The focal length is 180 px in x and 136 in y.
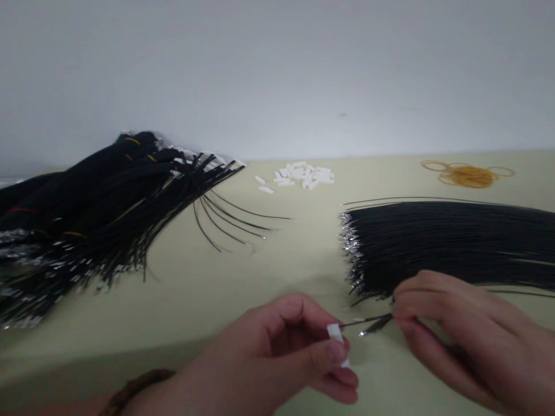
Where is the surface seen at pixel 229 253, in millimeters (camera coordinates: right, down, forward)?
(-60, 76, 244)

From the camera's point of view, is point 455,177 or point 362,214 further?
point 455,177

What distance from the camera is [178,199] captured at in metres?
0.35

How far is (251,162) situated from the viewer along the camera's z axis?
440 millimetres

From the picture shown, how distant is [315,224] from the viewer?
0.860ft

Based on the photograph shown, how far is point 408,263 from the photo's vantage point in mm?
183

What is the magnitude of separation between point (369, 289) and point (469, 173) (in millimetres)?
349

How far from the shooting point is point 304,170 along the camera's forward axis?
38.3cm

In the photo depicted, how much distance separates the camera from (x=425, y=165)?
35.1 centimetres

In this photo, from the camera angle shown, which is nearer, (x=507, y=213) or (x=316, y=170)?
(x=507, y=213)

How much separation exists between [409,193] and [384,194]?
0.142 feet

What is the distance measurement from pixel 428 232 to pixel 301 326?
20.7 centimetres

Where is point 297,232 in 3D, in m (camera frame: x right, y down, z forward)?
(0.030, 0.046, 0.255)

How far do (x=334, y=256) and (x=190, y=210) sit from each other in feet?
0.81

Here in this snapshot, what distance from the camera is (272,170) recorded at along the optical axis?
39.6cm

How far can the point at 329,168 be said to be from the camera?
37.8 cm

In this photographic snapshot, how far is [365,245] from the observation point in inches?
8.36

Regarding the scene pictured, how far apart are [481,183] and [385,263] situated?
0.30 meters

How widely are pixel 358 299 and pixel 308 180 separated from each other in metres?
0.26

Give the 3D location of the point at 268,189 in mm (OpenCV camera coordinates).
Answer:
(-14, -45, 343)
